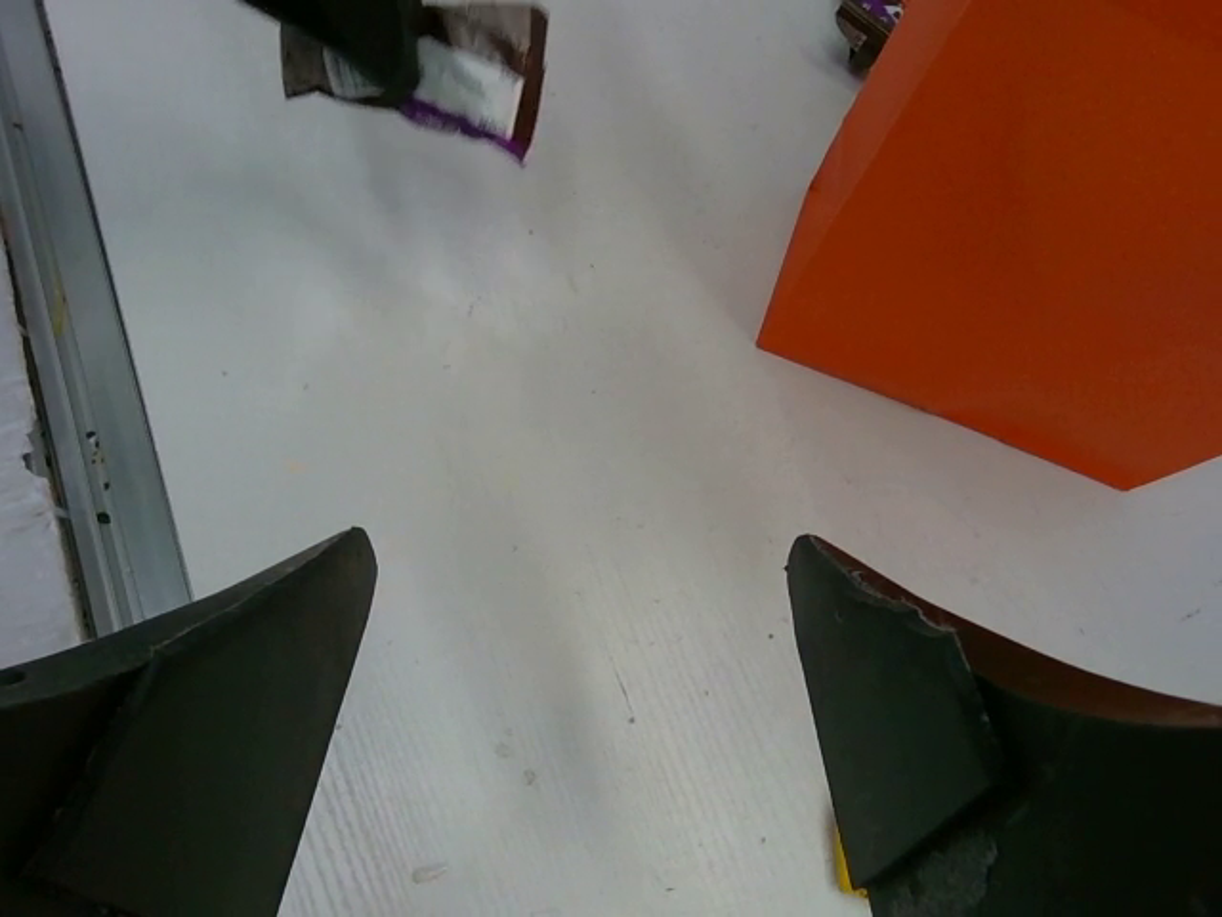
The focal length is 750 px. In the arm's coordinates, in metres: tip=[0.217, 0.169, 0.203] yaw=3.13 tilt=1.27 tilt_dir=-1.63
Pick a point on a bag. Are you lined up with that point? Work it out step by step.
Bag: pixel (1014, 249)
Going straight down, the gripper lands at: (536, 665)
Offset right in the picture ~ 0.167 m
Offset up in the picture ~ 0.141 m
Picture right, in the arm's axes = (cos(yaw), sin(yaw)) = (cos(3.13), sin(3.13)) = (-1.000, 0.012)
Picture up, in the arm's axes = (-sin(yaw), cos(yaw)) = (-0.012, -1.000)
Move = offset right * picture right + offset up * picture up = 0.167 * (-1.000, 0.012) + 0.141 * (-0.012, -1.000) = (-0.169, -0.139) m
New position = tip + move = (0.217, 0.169) + (-0.169, -0.139) = (0.048, 0.030) m
Length of the move = sqrt((-0.169)**2 + (-0.139)**2) = 0.219 m
Lined up (within 0.02 m)? 0.219 >= 0.02, so no
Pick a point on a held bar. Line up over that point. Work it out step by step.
Held bar: pixel (470, 79)
Going straight down, the gripper lands at: (536, 665)
Offset right in the picture ~ -0.038 m
Offset up in the picture ~ 0.192 m
Picture right, in the arm's axes = (cos(yaw), sin(yaw)) = (cos(3.13), sin(3.13)) = (-1.000, 0.012)
Picture up, in the arm's axes = (-sin(yaw), cos(yaw)) = (-0.012, -1.000)
Move = offset right * picture right + offset up * picture up = -0.038 * (-1.000, 0.012) + 0.192 * (-0.012, -1.000) = (0.036, -0.192) m
New position = tip + move = (0.217, 0.169) + (0.036, -0.192) = (0.253, -0.023) m
Length of the move = sqrt(0.036**2 + (-0.192)**2) = 0.195 m
Lined up already (within 0.02 m)? 0.195 >= 0.02, so no
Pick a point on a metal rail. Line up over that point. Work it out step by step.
Metal rail: pixel (77, 383)
Going straight down, the gripper lands at: (536, 665)
Offset right in the picture ~ -0.215 m
Offset up in the picture ~ 0.121 m
Picture right, in the arm's axes = (cos(yaw), sin(yaw)) = (cos(3.13), sin(3.13)) = (-1.000, 0.012)
Picture up, in the arm's axes = (-sin(yaw), cos(yaw)) = (-0.012, -1.000)
Move = offset right * picture right + offset up * picture up = -0.215 * (-1.000, 0.012) + 0.121 * (-0.012, -1.000) = (0.214, -0.124) m
New position = tip + move = (0.217, 0.169) + (0.214, -0.124) = (0.431, 0.045) m
Length of the move = sqrt(0.214**2 + (-0.124)**2) = 0.247 m
Lined up already (within 0.02 m)? 0.247 >= 0.02, so no
